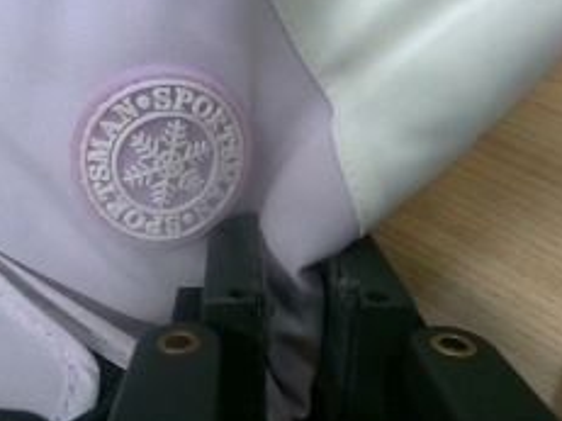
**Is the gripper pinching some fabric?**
Yes, it is.

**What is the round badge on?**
The round badge is on the light purple fabric.

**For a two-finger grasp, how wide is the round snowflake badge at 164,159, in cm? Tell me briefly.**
Approximately 2.7 cm.

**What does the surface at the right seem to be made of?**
Wood

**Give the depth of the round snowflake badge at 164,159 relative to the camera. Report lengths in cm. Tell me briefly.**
That's 8.7 cm.

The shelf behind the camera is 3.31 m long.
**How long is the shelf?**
3.31 m

